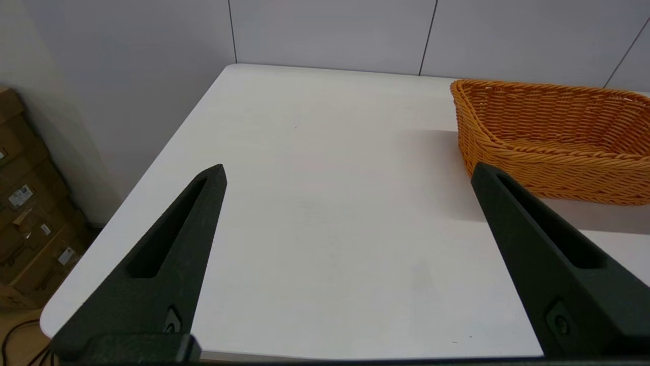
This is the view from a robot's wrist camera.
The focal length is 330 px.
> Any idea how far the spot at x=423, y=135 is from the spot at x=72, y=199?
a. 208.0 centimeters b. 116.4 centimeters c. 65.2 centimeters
b
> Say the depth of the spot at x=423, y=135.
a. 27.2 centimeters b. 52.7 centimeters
b
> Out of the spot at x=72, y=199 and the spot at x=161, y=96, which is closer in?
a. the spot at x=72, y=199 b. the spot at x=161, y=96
b
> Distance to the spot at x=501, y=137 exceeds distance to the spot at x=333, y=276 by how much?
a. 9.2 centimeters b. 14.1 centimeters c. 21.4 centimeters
c
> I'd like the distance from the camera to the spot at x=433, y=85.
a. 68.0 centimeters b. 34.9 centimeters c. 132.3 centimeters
a
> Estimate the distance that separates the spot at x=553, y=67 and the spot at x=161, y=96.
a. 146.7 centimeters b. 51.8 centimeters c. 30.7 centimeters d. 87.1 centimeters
d
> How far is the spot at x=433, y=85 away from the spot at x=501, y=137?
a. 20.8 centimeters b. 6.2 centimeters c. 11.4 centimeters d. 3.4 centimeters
a
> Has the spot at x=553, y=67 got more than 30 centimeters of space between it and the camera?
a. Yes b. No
a
